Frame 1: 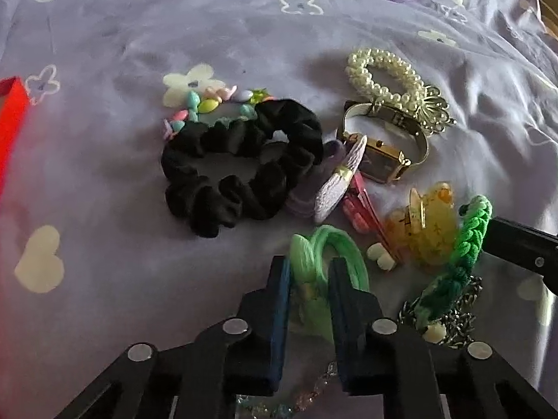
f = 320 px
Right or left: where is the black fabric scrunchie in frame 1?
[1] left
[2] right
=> [1]
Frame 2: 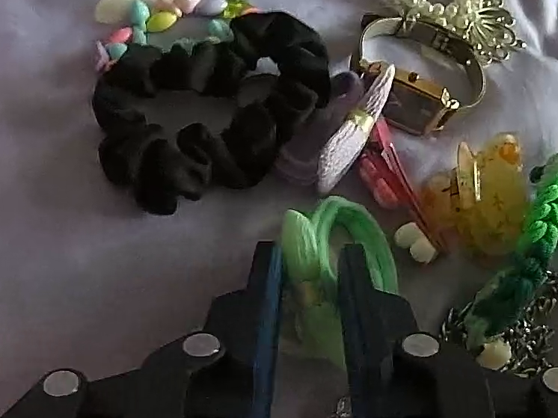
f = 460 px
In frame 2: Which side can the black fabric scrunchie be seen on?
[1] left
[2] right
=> [1]
